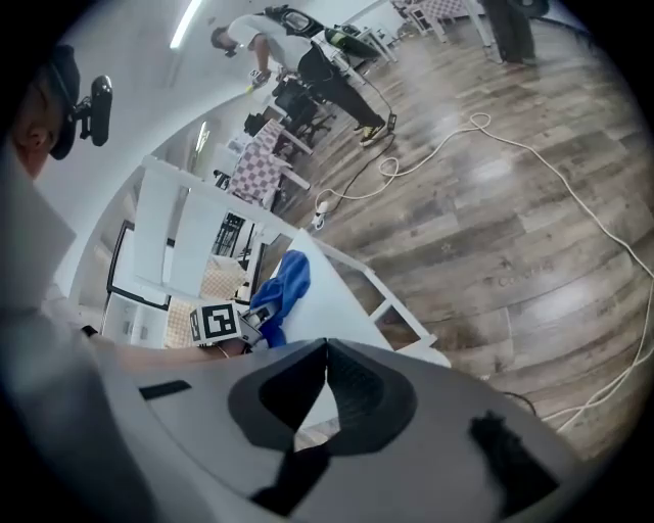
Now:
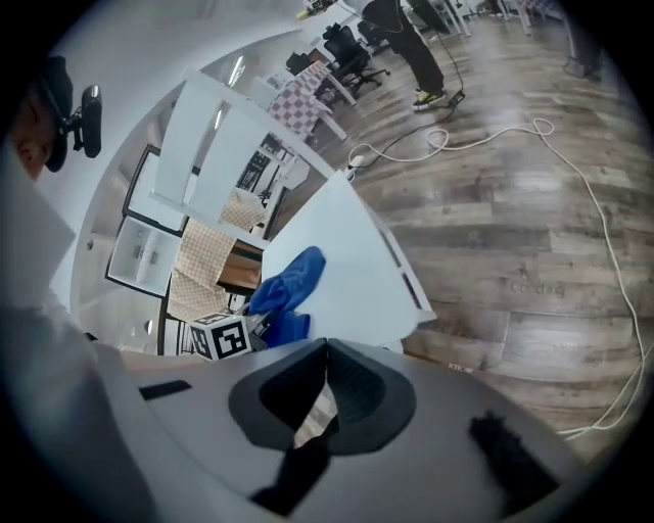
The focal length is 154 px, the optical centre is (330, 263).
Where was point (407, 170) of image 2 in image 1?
[368, 204]
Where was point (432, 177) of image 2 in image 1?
[393, 205]
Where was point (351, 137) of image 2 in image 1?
[313, 185]
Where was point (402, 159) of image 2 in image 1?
[362, 196]
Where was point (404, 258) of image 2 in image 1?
[387, 291]
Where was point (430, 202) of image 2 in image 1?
[397, 229]
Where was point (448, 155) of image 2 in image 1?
[402, 180]
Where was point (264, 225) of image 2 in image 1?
[249, 283]
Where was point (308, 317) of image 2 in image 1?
hidden
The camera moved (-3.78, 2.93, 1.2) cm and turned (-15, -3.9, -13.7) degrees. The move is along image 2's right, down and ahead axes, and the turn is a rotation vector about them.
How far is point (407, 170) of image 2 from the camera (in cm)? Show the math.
In image 1: (368, 204)
Lens distortion: too large to triangulate
Depth by eye ~ 72.4 cm
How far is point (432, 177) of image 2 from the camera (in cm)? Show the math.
In image 1: (393, 205)
Lens distortion: too large to triangulate
Depth by eye ~ 61.1 cm
